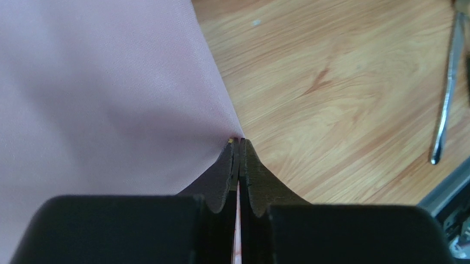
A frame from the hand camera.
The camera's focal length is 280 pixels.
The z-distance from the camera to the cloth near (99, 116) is 11.5 cm.
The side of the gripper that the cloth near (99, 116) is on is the left.
